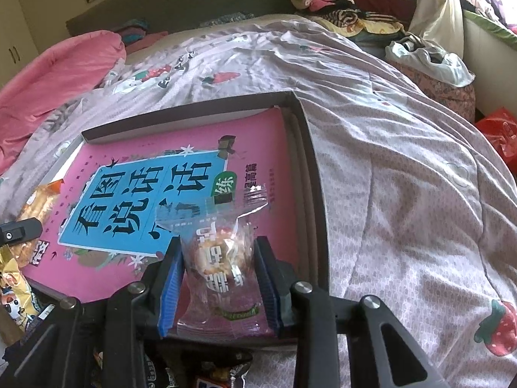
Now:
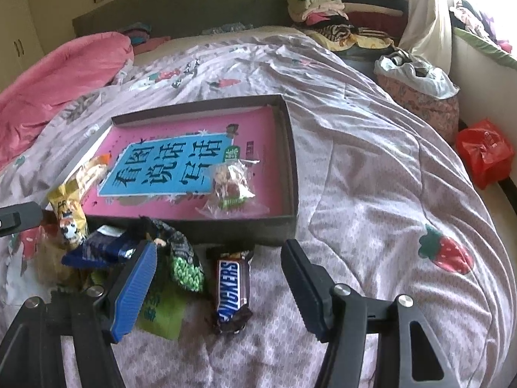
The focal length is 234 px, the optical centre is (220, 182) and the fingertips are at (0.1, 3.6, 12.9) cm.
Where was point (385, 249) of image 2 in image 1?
[440, 350]
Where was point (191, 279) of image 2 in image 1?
out of view
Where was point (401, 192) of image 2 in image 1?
[460, 239]
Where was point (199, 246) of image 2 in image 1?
[171, 346]
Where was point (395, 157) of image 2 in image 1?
[453, 185]
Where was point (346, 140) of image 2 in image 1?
[389, 160]
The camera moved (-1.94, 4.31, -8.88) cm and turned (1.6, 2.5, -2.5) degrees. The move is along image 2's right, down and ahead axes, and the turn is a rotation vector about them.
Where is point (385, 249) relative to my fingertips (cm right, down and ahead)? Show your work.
Same point in image 1: (440, 350)
Lens distortion: too large to triangulate
Depth ≈ 14.7 cm
Right of the camera ≈ 13.2 cm
Down from the camera ≈ 5.4 cm
From the fingertips = (right, down, depth) - fingertips = (13.2, 5.4, 14.7) - (0.1, 3.6, 12.9) = (13.1, 1.8, 1.8) cm
Between the fingers? no
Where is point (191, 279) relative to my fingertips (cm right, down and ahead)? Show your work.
Same point in image 1: out of view, so can't triangulate
Depth ≈ 15.6 cm
Right of the camera ≈ -2.1 cm
Down from the camera ≈ 6.9 cm
From the fingertips = (right, down, depth) - fingertips = (-2.1, 6.9, 15.6) - (0.1, 3.6, 12.9) = (-2.2, 3.3, 2.7) cm
Between the fingers? no
